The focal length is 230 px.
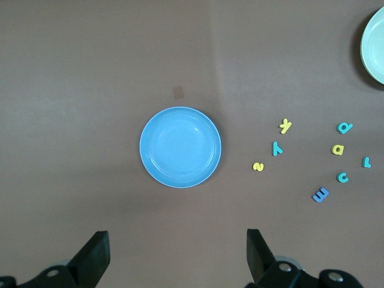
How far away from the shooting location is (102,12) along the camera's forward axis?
0.555 m

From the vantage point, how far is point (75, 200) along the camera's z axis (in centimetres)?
60.5

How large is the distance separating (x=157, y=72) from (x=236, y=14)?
0.764 feet

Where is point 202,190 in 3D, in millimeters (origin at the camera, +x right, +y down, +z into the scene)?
(23, 112, 594)

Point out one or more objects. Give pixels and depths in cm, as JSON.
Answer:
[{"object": "blue plate", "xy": [179, 147], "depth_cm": 57.9}]

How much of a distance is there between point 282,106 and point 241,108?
0.324ft

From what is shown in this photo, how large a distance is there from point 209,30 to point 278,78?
0.668 ft

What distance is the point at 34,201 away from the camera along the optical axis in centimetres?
60.7

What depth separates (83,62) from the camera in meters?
0.569

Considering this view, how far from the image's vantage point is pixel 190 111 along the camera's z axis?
55.8cm

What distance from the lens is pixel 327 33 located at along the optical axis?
21.57 inches

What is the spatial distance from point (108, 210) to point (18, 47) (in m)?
0.461

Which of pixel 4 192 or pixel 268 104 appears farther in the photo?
pixel 4 192

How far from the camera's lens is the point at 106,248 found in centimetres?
14.5

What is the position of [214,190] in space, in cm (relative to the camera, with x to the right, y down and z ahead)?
(5.3, 11.3, 59.4)

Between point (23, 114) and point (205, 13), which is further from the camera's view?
point (23, 114)

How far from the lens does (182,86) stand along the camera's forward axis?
22.40 inches
